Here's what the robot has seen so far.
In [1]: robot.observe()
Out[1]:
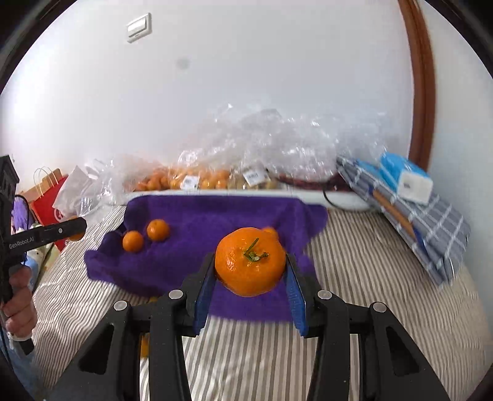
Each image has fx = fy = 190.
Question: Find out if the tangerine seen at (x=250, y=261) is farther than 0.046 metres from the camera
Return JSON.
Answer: {"estimate": true}

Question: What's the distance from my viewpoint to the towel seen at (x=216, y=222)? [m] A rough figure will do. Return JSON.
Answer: {"estimate_m": 0.34}

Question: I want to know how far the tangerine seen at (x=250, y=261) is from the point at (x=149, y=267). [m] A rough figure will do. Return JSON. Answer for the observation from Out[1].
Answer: {"estimate_m": 0.23}

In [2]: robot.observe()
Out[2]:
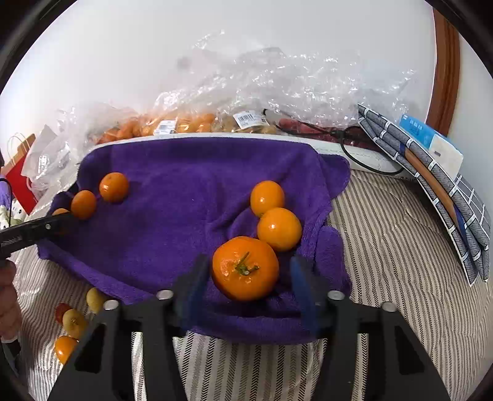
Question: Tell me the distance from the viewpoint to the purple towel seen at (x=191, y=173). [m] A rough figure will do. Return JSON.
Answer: {"estimate_m": 0.23}

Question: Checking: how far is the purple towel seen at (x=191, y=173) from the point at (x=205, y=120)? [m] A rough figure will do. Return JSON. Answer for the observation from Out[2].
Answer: {"estimate_m": 0.14}

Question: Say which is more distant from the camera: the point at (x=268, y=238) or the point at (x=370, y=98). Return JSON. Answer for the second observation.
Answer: {"estimate": "point at (x=370, y=98)"}

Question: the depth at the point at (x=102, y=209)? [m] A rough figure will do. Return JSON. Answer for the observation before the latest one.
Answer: {"estimate_m": 0.44}

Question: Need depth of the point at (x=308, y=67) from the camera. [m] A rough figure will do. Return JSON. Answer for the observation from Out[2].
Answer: {"estimate_m": 0.26}

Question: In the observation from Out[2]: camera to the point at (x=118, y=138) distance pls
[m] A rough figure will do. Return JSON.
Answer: {"estimate_m": 0.31}

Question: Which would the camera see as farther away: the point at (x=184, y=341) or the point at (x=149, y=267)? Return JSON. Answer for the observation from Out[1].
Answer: {"estimate": "point at (x=149, y=267)"}

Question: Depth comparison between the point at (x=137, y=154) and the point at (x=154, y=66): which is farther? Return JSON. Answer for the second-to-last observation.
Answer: {"estimate": "point at (x=137, y=154)"}

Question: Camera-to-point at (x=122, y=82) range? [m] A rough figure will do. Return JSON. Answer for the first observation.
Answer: {"estimate_m": 0.39}

